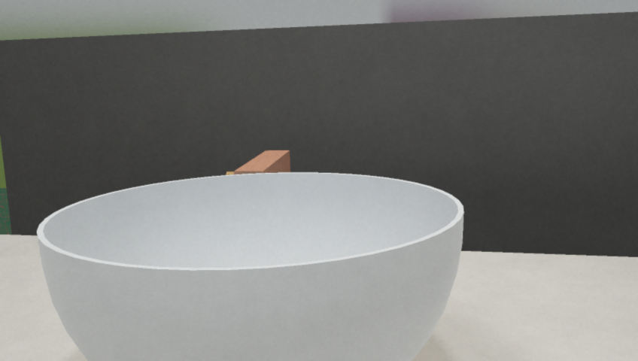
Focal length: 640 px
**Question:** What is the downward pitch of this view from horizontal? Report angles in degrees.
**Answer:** 10

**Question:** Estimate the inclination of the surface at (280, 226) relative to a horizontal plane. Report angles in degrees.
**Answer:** 74

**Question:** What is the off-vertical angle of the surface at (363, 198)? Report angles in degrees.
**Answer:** 5

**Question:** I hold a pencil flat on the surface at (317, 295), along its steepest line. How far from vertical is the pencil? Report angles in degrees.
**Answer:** 2

